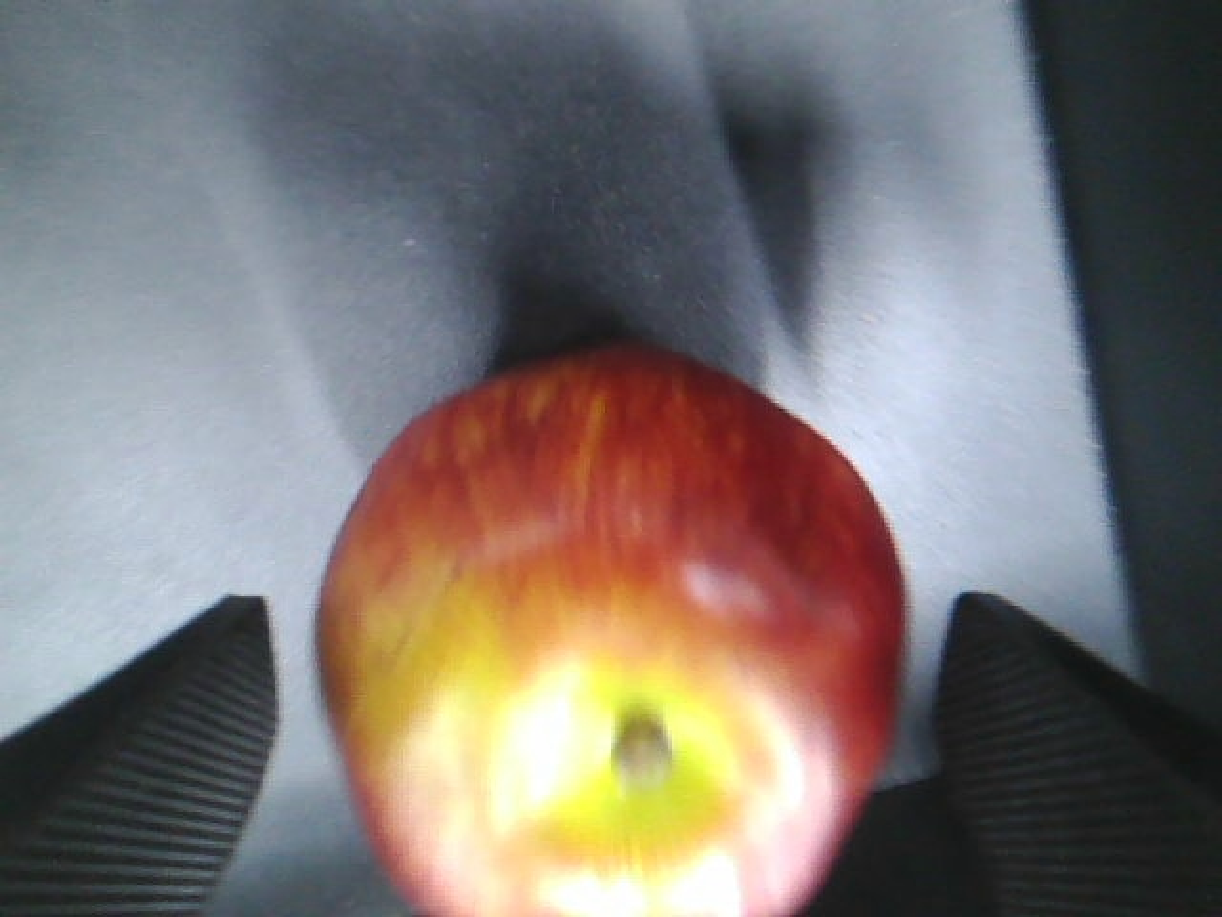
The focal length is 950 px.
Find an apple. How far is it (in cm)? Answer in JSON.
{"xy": [613, 600], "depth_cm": 8.9}
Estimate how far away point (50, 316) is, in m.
0.150
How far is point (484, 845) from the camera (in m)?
0.092
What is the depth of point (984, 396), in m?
0.163
